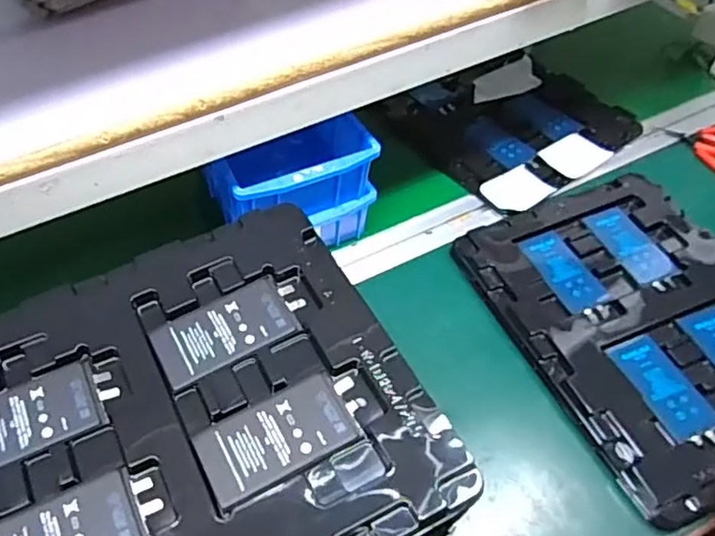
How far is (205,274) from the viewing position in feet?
1.26

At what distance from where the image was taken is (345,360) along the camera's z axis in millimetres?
354

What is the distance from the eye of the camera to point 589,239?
2.006ft

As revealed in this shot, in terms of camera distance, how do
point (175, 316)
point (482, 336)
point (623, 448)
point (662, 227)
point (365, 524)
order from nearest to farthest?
point (365, 524)
point (175, 316)
point (623, 448)
point (482, 336)
point (662, 227)

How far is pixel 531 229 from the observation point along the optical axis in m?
0.60

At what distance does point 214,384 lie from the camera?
0.34 meters

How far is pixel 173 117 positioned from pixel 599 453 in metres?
0.40

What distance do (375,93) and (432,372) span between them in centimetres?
23.9

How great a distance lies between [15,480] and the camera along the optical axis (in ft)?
0.99

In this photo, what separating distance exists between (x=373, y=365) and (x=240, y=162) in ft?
1.02

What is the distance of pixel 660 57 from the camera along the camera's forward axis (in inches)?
35.22

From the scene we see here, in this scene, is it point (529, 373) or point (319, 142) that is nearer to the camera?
point (529, 373)

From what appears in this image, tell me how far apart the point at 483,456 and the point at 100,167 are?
36.6 cm

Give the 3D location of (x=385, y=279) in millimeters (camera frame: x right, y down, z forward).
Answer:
(22, 11, 577)

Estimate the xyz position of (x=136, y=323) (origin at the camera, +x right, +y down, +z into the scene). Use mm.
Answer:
(-137, 34, 361)

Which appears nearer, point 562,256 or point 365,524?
point 365,524

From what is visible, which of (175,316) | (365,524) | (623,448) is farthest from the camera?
(623,448)

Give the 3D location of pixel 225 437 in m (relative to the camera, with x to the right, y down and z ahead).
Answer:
(-0.073, 0.092, 0.327)

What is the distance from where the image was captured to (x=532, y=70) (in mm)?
768

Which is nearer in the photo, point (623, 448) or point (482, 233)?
point (623, 448)

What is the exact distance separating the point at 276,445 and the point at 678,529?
0.32 m

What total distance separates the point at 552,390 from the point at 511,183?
0.732 feet

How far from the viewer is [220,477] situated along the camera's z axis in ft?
1.04
